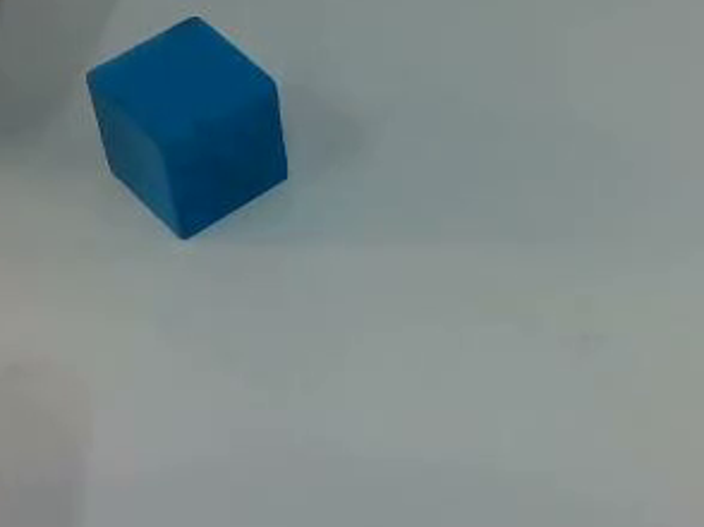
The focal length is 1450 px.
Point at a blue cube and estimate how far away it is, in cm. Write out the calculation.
Location: (185, 111)
Opposite edges: (147, 41), (236, 208)
Size in pixels = sqrt((236 - 147)**2 + (208 - 41)**2) = 189 px
Real size ~ 6.7 cm
Depth = focal length * real size / size in pixels = 1450 * 6.7 / 189 = 51.4 cm
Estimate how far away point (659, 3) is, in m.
0.60
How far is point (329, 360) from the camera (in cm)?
48.7
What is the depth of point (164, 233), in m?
0.53
